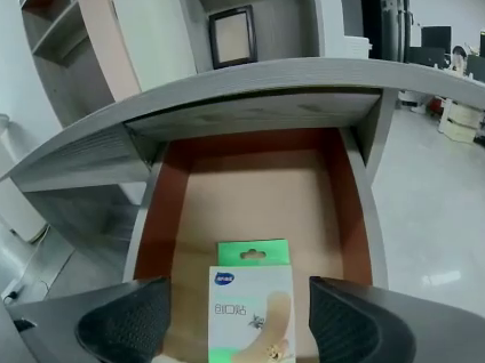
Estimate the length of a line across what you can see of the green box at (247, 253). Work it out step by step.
Physical span ≈ 7.0 cm
Edge pixels: (217, 253), (288, 253)
Span in pixels = 288 − 217 = 71 px
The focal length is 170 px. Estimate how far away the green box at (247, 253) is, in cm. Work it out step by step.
Distance from the camera = focal length × physical span ÷ span in pixels = 170 × 7.0 ÷ 71 = 16.8 cm
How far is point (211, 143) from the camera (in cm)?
20.8
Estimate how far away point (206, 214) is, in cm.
19.5
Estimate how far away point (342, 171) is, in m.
0.142
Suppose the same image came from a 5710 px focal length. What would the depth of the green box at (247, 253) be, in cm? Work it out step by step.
Distance from the camera = focal length × physical span ÷ span in pixels = 5710 × 7.0 ÷ 71 = 563.0 cm
